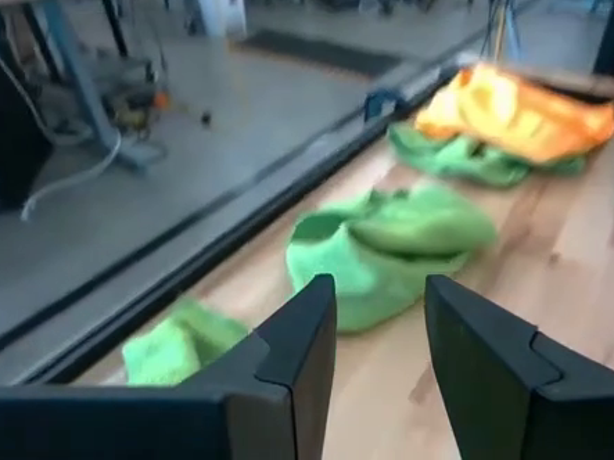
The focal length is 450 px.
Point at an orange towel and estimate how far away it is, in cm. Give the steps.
Location: (545, 126)
Endpoints: (435, 95), (607, 138)
Apparent span = √((607 − 435)² + (138 − 95)²) = 177 px
True span ≈ 22.7 cm
Distance from the camera = focal length × true span / apparent span = 450 × 22.7 / 177 = 57.7 cm
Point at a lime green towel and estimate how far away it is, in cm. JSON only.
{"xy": [458, 157], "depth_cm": 57.5}
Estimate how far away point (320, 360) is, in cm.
8.0
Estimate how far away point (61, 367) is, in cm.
36.0
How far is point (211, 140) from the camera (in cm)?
251.0
